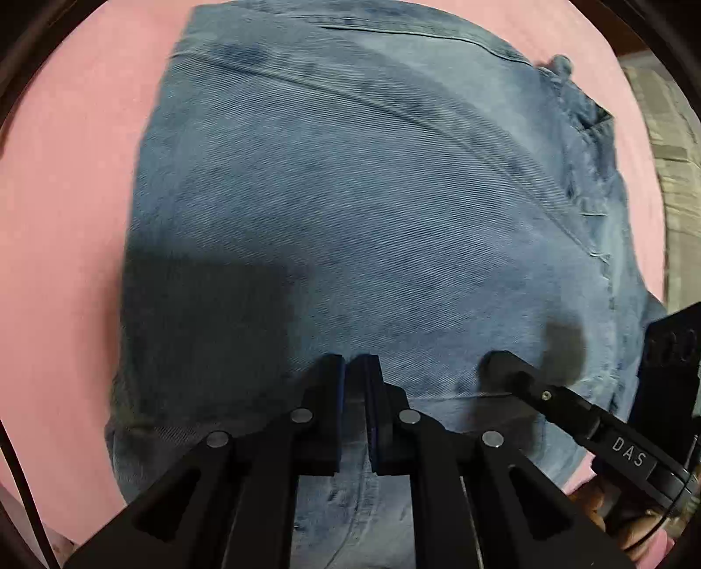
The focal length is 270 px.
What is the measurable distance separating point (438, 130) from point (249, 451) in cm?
22.7

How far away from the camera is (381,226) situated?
16.3cm

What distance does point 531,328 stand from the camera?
212mm

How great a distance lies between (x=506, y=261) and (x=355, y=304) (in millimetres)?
133

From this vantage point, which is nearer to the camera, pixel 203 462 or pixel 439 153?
pixel 203 462

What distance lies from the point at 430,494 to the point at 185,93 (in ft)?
0.786

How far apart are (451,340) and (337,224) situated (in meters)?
0.113

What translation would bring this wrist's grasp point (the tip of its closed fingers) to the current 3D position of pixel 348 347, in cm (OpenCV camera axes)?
(-0.2, -0.1, 3.3)

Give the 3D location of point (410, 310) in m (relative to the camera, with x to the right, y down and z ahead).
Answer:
(0.038, 0.011, 0.174)

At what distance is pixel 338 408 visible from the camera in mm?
117

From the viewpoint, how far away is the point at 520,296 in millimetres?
203

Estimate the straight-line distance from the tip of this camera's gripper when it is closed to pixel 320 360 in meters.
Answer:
0.033

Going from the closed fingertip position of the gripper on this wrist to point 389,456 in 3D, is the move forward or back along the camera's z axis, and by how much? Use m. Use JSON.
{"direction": "back", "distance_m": 0.039}

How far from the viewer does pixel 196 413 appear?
5.21 inches

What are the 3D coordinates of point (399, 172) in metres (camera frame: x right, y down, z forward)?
(0.031, -0.080, 0.164)

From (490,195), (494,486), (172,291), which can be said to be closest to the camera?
(494,486)

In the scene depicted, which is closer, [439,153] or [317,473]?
[317,473]

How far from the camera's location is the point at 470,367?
192 millimetres

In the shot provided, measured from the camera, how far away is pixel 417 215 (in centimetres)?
16.8

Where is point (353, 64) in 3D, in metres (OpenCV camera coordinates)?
(0.001, -0.165, 0.143)

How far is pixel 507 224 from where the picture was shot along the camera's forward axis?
0.193 meters

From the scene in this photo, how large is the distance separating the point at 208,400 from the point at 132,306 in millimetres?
72

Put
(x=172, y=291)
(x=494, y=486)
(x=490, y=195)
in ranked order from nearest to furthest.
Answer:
(x=494, y=486)
(x=172, y=291)
(x=490, y=195)

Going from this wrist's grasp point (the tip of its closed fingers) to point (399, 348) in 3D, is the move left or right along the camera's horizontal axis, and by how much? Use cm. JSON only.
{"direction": "right", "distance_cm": 3.1}

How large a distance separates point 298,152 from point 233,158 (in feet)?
0.127

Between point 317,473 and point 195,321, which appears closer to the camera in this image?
point 317,473

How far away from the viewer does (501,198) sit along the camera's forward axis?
18.8 cm
